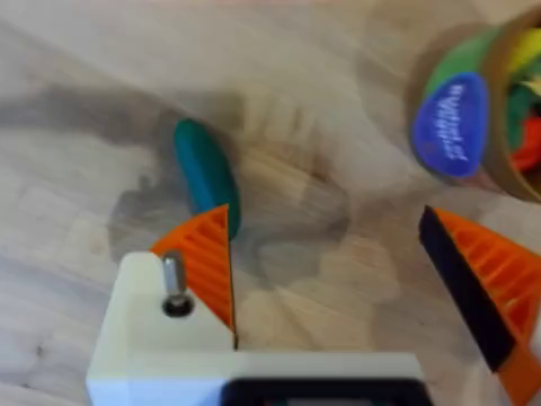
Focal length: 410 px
[request] If you measured straight from the bucket at <540, 113> to the vegetable at <204, 169> with a ruler, what would you get, in cm? Reply in plain English.
[reply] Taking depth into account, the bucket at <540, 113> and the vegetable at <204, 169> are 25.2 cm apart.
[request] Range to the bucket at <540, 113>, in cm? Reply in plain English.
[reply] The bucket at <540, 113> appears at a camera distance of 32.3 cm.
[request] Estimate depth: the surface at <365, 28>. In cm, please. Reply in plain English.
[reply] The camera sees the surface at <365, 28> at a depth of 33.6 cm.
